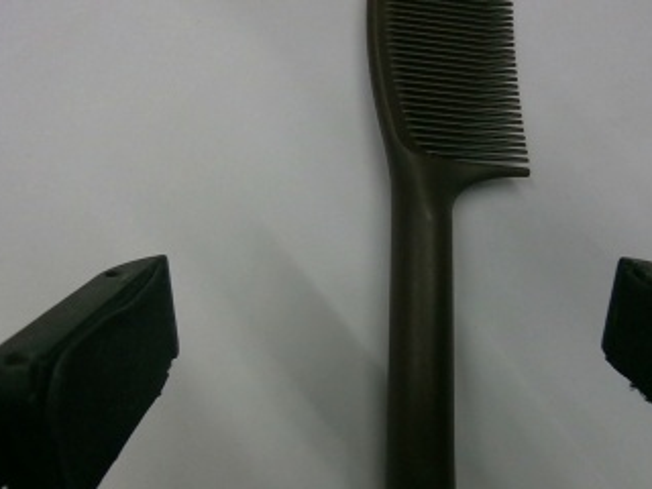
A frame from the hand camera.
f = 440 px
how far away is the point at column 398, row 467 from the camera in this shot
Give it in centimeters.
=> approx. 11.8 centimeters
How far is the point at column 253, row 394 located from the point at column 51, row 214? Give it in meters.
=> approx. 0.084 meters
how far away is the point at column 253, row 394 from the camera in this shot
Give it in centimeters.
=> approx. 13.4 centimeters
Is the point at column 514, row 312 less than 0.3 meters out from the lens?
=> yes
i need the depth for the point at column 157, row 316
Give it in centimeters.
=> approx. 8.4 centimeters
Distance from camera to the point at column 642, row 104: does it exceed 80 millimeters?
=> yes
